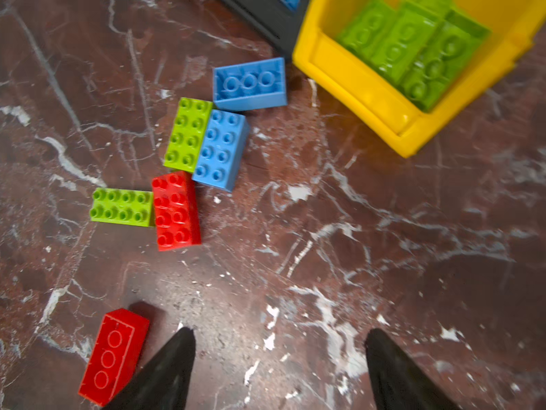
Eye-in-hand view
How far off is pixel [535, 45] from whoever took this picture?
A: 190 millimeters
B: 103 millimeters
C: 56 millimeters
A
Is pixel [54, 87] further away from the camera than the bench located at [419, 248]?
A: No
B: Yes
B
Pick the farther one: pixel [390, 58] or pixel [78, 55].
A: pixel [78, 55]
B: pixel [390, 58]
A
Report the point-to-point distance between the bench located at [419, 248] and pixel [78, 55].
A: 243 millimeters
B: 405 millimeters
B
